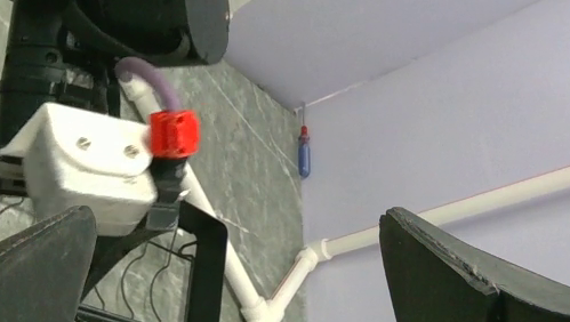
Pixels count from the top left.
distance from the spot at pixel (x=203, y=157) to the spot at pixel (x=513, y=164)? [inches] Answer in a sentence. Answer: distance from the spot at pixel (x=203, y=157) to the spot at pixel (x=513, y=164) is roughly 16.8 in
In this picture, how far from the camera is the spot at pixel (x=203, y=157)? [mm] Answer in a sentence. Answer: The range from the camera to the spot at pixel (x=203, y=157) is 692 mm.
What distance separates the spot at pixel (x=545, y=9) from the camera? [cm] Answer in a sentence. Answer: From the viewpoint of this photo, the spot at pixel (x=545, y=9) is 76.8 cm away.
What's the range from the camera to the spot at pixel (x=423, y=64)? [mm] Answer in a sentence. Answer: Relative to the camera, the spot at pixel (x=423, y=64) sits at a depth of 859 mm.
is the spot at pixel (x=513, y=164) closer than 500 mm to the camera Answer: no
